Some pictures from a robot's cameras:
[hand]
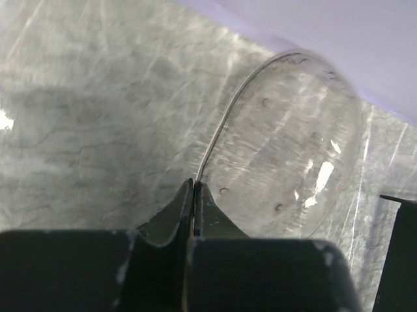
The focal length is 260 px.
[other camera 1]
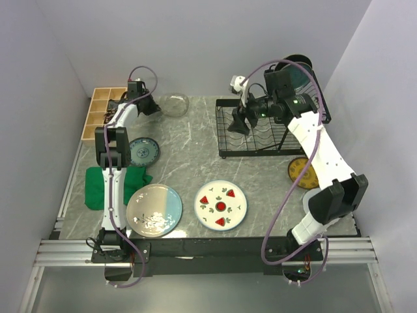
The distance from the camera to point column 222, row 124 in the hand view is 17cm.
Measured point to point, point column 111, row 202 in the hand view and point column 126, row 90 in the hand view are 6cm apart.
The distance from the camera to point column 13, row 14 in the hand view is 11cm.
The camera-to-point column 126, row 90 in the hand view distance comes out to 14cm.
